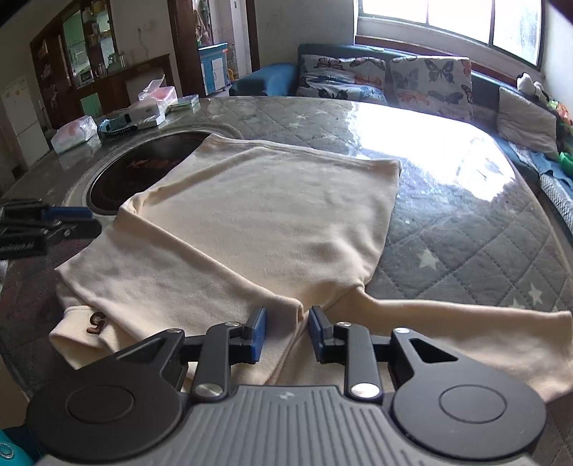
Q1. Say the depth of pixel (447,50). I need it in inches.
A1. 63.5 inches

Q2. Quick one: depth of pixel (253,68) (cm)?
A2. 185.6 centimetres

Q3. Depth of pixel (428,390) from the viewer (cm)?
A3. 5.1 centimetres

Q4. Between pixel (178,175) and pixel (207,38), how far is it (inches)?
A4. 154.3 inches

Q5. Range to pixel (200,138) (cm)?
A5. 41.0 centimetres

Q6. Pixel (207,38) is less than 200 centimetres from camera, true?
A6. No

